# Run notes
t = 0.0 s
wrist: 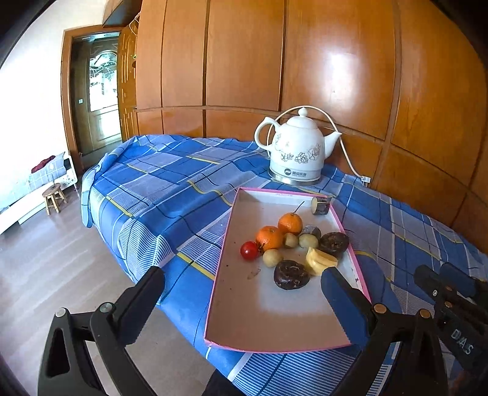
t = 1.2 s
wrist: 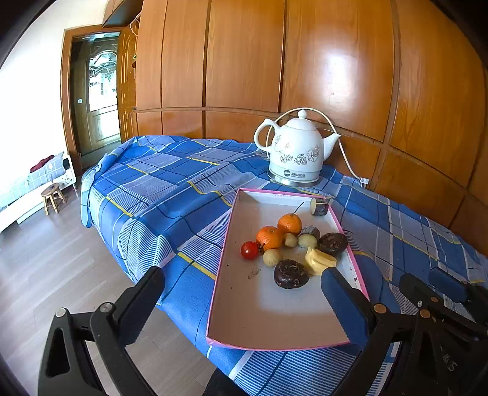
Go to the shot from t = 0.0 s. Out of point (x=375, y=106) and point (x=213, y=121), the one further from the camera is point (x=213, y=121).
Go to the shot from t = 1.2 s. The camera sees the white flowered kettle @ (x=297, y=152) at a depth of 42.1 cm.
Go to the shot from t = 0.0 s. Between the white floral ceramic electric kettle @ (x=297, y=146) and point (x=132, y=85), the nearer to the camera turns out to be the white floral ceramic electric kettle @ (x=297, y=146).
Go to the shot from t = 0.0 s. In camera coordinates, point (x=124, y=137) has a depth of 216.3 cm.
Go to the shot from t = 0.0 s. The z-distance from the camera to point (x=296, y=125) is 41.5 cm.
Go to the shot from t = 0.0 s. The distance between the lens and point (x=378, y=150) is 45.0 cm.
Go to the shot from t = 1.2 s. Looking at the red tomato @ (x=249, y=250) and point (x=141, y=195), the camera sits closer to the red tomato @ (x=249, y=250).
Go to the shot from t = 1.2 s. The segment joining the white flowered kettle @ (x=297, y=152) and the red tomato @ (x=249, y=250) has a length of 28.6 cm.
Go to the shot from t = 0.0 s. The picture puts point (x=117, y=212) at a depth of 34.8 cm.
